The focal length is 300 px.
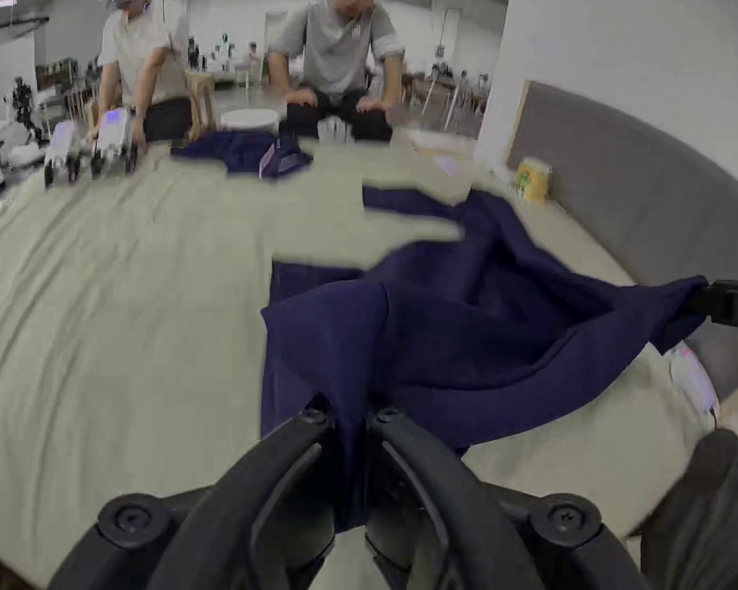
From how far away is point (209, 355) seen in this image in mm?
290

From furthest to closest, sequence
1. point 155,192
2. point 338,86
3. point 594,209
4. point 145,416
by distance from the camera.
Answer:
1. point 338,86
2. point 594,209
3. point 155,192
4. point 145,416

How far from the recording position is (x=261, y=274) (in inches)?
15.55

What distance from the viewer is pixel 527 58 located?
2.984 ft

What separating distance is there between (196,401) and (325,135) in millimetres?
1347

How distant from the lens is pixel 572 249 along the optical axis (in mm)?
625

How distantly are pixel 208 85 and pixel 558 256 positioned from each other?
57.99 inches

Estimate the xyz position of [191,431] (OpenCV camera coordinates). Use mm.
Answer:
(-163, 132, 229)

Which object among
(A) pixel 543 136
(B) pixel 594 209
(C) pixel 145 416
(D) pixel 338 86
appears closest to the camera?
(C) pixel 145 416

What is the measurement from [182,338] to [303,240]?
9.64 inches

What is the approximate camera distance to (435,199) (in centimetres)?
59.6

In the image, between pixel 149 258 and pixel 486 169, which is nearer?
pixel 149 258

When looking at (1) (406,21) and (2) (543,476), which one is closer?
(2) (543,476)

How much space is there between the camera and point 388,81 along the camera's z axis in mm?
1067

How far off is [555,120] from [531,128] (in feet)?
0.408

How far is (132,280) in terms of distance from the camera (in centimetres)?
33.8

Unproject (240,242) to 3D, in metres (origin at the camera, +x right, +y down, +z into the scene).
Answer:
(-0.203, -0.082, 0.438)

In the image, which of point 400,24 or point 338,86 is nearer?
point 338,86

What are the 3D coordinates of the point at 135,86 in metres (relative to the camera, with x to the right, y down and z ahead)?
(-0.959, -0.851, 0.758)

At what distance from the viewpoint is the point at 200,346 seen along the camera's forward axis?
0.970 ft

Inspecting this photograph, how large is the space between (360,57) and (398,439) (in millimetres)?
1457

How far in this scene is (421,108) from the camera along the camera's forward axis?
522.9 cm

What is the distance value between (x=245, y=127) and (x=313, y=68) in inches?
16.22
